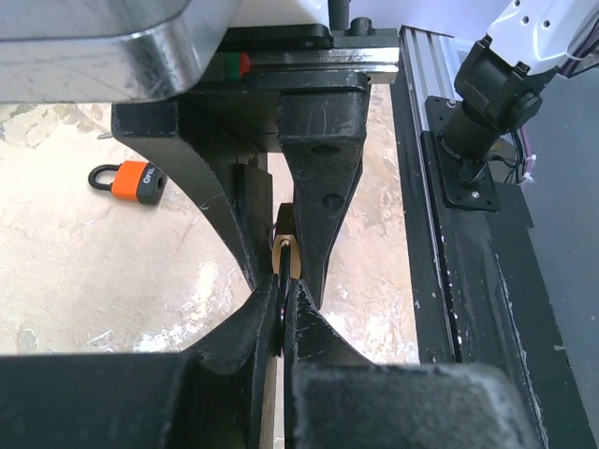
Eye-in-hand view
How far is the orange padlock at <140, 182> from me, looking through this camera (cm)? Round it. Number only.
35
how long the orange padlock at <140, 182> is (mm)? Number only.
74
